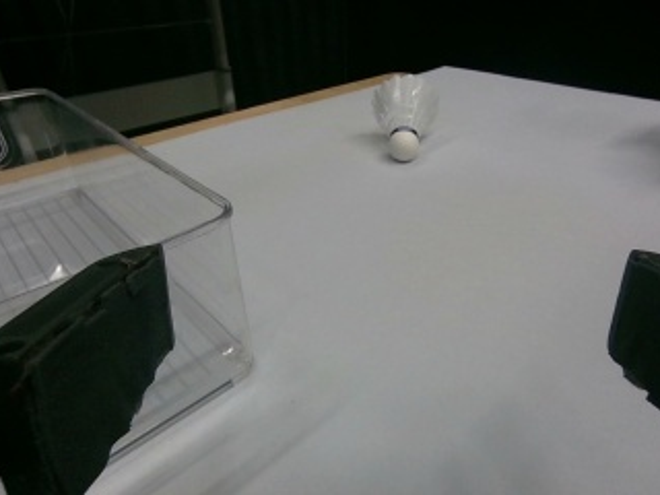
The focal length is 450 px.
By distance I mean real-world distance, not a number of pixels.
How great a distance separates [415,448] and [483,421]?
3.0cm

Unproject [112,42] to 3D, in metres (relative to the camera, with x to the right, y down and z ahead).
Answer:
(-0.672, -0.636, 1.408)

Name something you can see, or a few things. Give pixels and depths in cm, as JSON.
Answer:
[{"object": "shuttlecock", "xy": [403, 116], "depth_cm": 39.3}]

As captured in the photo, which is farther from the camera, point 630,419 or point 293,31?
point 293,31

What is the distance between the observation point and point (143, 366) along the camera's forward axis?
0.081 m

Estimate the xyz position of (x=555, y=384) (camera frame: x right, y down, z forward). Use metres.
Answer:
(0.095, 0.058, 0.184)

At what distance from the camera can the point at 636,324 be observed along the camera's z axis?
8.0 cm

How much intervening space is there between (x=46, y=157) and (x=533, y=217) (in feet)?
1.176

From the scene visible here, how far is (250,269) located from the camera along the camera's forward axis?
0.853 ft

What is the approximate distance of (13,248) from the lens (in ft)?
0.935

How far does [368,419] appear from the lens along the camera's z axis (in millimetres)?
174

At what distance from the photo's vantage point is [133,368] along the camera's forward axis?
0.078m

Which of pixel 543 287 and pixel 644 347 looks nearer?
pixel 644 347

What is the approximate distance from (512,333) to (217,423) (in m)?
0.138

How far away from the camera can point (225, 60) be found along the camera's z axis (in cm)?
155.1

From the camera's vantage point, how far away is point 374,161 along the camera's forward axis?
38.6 centimetres

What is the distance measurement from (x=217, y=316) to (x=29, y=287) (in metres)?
0.148

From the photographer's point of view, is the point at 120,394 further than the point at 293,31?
No
